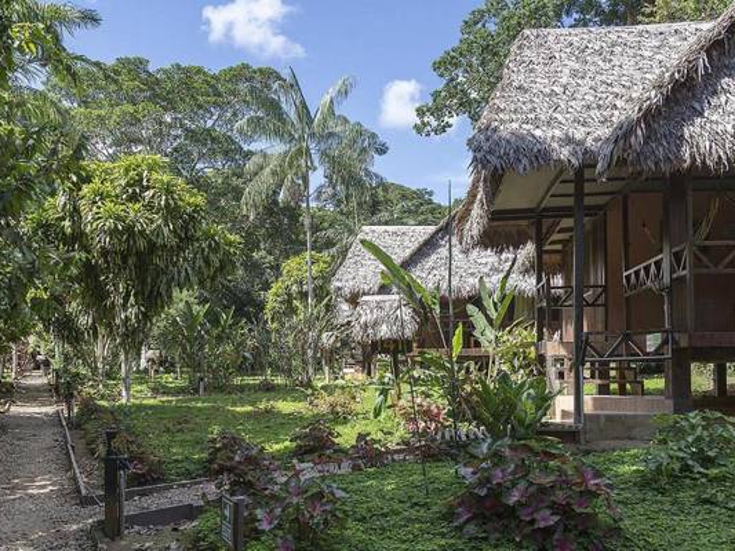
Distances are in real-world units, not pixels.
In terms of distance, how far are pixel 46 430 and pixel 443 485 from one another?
30.1 feet

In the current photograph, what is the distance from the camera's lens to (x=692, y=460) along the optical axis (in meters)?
5.84

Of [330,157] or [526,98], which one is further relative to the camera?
[330,157]

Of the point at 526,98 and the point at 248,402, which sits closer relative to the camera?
the point at 526,98

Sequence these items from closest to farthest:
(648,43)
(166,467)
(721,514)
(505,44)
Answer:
(721,514), (166,467), (648,43), (505,44)

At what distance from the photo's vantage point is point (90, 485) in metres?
7.82

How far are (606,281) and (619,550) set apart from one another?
315 inches

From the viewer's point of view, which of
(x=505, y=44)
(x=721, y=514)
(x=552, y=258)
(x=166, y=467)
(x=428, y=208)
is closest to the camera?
(x=721, y=514)

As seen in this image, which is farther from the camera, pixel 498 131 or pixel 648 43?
pixel 648 43

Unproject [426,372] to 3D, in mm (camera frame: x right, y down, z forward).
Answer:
(651, 1067, 8439)

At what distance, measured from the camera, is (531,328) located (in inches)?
627

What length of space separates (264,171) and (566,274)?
13579 millimetres

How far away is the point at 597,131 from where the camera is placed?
824 centimetres

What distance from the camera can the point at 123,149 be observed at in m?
31.6

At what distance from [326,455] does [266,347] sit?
58.2 ft

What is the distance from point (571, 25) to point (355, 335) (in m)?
14.2

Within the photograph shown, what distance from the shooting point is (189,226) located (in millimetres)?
14098

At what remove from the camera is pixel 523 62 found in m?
9.86

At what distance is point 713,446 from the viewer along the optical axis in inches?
231

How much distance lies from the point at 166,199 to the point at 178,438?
5010mm

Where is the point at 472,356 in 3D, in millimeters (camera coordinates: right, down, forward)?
(2673, 2059, 19632)

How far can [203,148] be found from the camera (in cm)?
3334

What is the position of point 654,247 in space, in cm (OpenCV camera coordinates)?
(414, -41, 1114)
